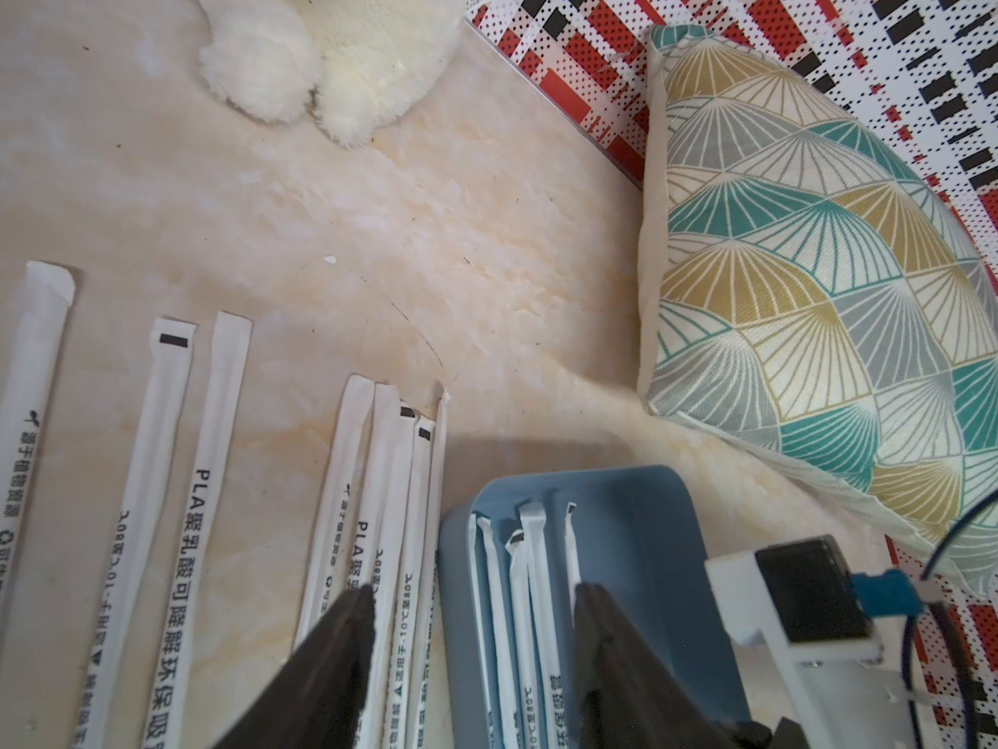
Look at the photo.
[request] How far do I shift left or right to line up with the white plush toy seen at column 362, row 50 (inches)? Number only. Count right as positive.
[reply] -2.5
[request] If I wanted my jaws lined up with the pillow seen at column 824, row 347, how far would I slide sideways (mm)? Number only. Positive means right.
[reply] +220
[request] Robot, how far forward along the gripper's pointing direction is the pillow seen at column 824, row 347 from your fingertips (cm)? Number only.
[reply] 17.8
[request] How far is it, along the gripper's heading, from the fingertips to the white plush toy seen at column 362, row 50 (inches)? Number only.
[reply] 9.2
